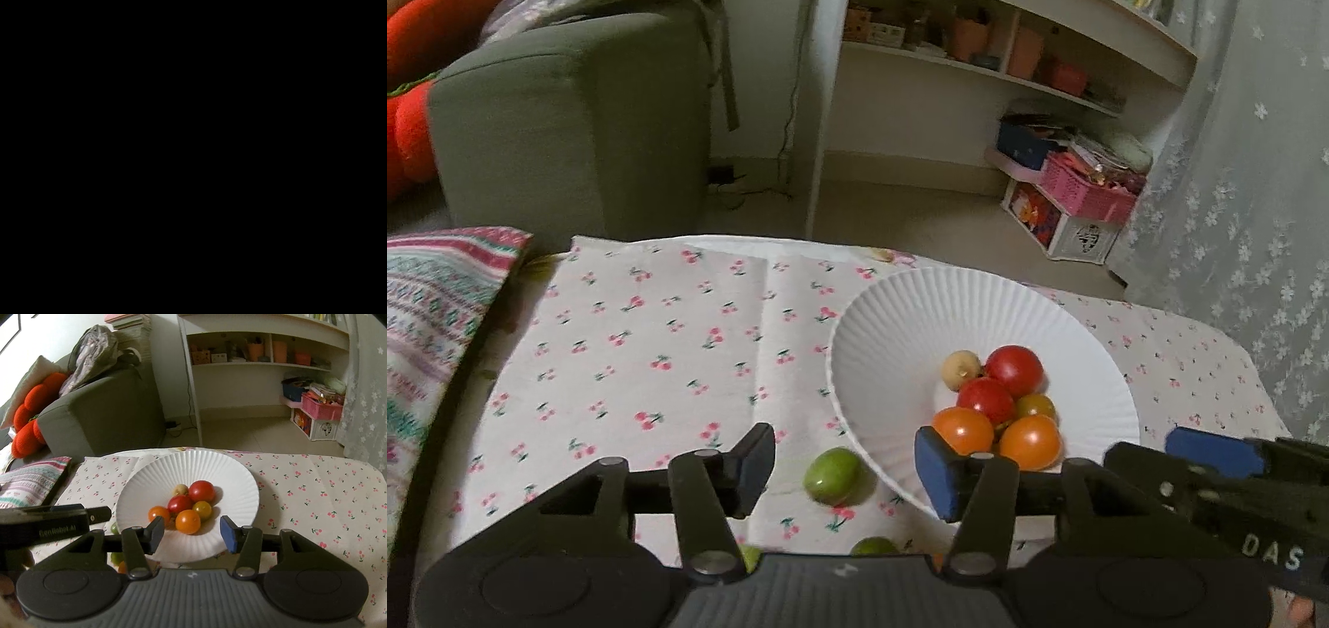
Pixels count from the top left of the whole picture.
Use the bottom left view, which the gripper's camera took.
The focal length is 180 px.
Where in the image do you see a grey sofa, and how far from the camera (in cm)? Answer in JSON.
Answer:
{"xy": [101, 410], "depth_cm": 47.0}

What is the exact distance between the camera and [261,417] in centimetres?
123.0

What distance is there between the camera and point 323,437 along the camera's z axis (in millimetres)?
903

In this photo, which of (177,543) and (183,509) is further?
(183,509)

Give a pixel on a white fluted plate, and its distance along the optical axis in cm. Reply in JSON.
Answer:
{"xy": [154, 478], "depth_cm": 31.3}

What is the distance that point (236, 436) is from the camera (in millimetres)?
1081

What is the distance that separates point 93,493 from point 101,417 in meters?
0.250

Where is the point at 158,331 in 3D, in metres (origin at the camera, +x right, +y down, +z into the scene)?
(-0.209, -0.915, 0.826)

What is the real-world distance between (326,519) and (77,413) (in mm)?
580

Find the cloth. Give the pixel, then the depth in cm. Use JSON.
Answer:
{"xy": [326, 497], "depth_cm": 25.1}

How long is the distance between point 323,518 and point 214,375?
112.6 cm

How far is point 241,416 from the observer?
1.242 metres

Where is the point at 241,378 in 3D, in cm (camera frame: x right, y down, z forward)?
(34.0, -68.3, 106.5)

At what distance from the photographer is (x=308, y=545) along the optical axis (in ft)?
0.221

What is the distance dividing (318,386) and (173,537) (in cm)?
113.9

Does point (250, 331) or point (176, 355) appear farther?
point (176, 355)

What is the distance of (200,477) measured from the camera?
311mm

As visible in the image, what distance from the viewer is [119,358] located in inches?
23.18

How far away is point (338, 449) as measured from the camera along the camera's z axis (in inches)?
32.66
